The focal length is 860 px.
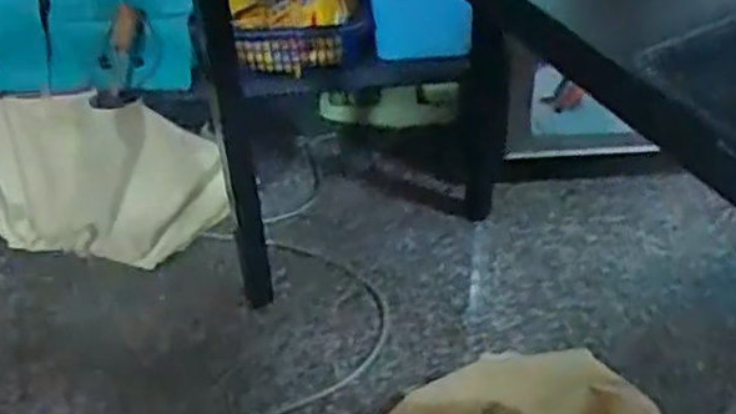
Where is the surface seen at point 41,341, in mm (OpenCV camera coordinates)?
(-424, 175, 1180)

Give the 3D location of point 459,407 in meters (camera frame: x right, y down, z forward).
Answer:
(0.096, 0.209, 0.900)

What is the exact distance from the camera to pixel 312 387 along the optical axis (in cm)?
107.4

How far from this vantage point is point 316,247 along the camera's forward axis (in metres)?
1.260

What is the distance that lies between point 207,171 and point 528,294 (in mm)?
473

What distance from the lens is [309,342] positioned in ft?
3.739

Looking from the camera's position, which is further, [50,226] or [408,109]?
[408,109]

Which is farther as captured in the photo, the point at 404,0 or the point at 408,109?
the point at 408,109

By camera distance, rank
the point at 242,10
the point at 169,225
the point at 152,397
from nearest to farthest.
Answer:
the point at 152,397 < the point at 169,225 < the point at 242,10

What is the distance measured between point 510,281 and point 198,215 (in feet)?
1.459

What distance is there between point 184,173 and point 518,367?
0.535 metres

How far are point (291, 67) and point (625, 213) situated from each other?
552 millimetres

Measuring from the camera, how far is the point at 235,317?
1.182m

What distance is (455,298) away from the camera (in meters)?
1.184

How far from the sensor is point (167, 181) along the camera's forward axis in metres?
1.188

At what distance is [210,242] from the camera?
49.42 inches

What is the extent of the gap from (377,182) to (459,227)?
155mm

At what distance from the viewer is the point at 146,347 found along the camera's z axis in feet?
3.785

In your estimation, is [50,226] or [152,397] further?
[50,226]

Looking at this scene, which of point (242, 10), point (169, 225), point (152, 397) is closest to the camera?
point (152, 397)

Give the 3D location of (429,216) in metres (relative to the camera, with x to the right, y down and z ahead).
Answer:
(0.094, 0.014, 1.307)

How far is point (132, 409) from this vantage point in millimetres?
1075

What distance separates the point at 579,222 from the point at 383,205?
0.969ft
